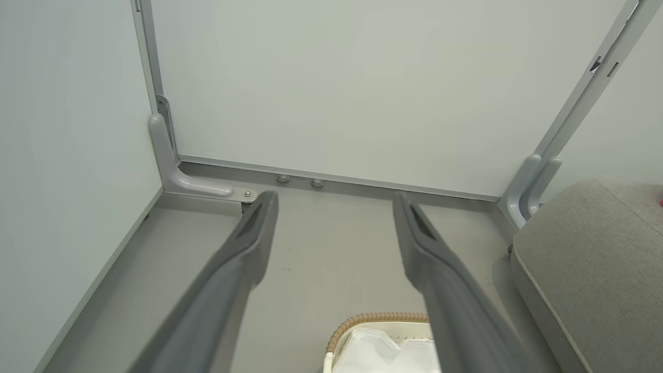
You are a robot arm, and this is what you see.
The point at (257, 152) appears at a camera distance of 72 centimeters.
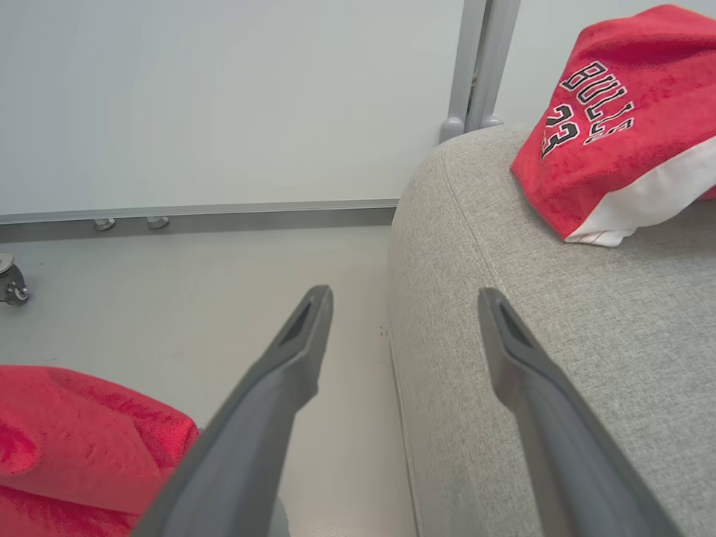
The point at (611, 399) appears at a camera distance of 15 centimeters.
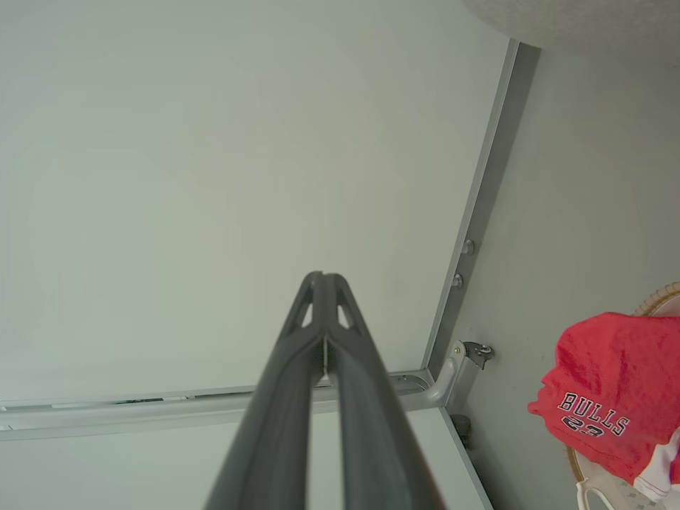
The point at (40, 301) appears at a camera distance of 68 centimeters.
